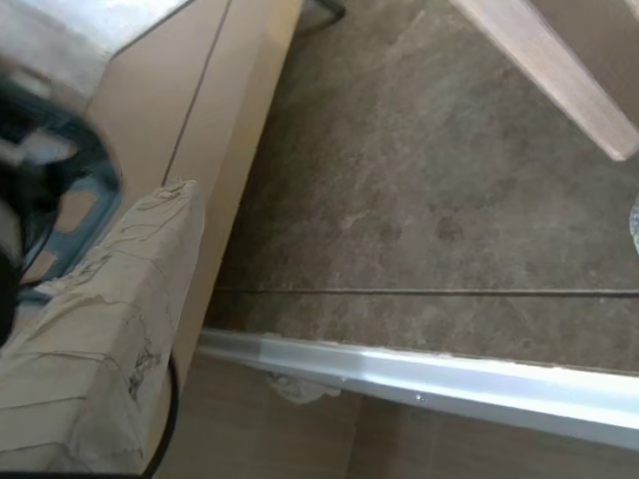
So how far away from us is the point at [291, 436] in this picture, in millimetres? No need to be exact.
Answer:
1460 mm
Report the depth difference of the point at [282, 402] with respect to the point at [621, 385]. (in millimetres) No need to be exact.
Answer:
1055 mm
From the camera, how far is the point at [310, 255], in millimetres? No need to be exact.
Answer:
722 mm
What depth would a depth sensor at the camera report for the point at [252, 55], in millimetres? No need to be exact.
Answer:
780 mm
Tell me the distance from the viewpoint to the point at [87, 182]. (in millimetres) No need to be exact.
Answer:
321 mm
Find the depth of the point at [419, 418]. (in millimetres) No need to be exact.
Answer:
1465 mm
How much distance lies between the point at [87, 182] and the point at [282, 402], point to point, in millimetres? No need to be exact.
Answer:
1208 mm
